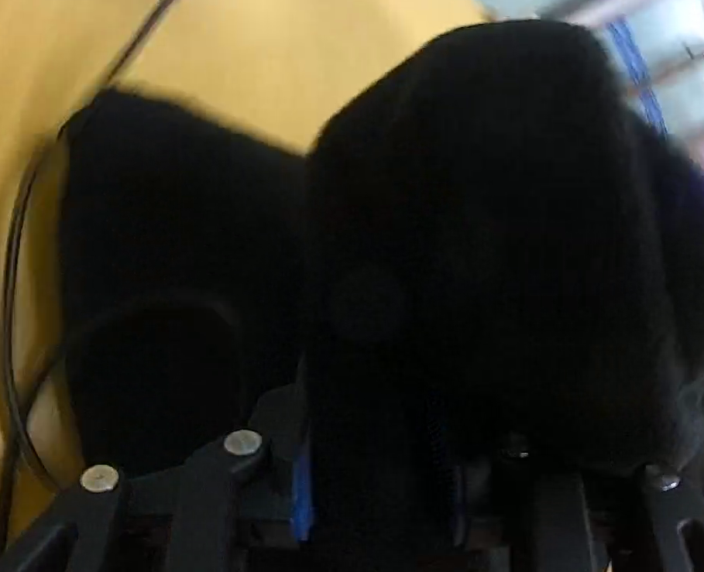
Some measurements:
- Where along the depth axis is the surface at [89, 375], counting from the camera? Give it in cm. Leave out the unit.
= 14.5
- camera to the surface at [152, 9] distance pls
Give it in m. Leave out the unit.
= 0.217
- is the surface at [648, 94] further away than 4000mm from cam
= No
